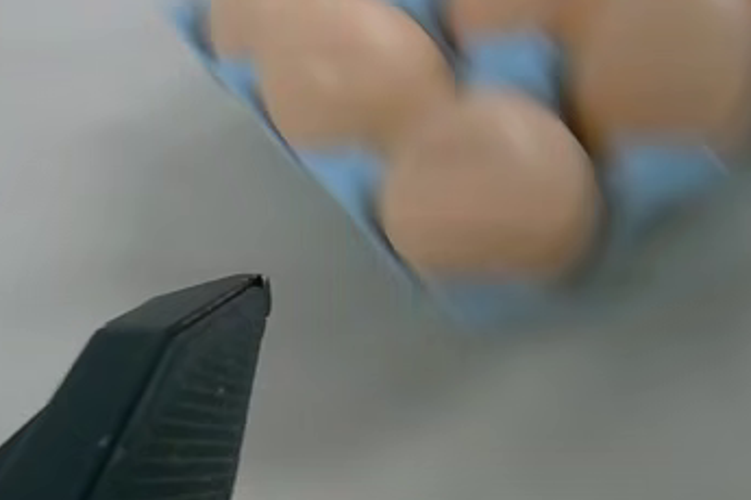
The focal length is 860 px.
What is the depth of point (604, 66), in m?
0.169
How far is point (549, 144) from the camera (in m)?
0.157
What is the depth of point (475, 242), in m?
0.156
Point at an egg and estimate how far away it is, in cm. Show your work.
Location: (486, 196)
Edges: (384, 184), (595, 184)
Apparent size = 595 - 384 = 211 px
True size: about 3.9 cm
Depth = focal length * true size / apparent size = 860 * 3.9 / 211 = 15.9 cm
